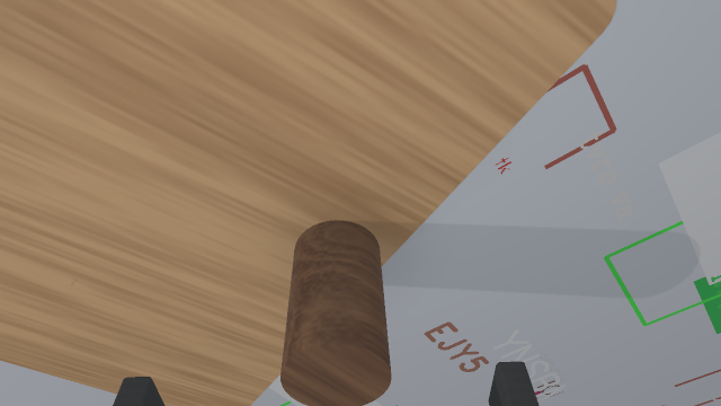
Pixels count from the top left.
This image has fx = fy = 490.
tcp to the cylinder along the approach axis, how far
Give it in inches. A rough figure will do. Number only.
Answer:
2
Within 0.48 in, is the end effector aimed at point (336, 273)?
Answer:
No
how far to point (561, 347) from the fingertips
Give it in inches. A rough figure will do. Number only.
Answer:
8
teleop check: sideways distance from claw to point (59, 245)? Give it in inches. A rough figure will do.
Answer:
5 left
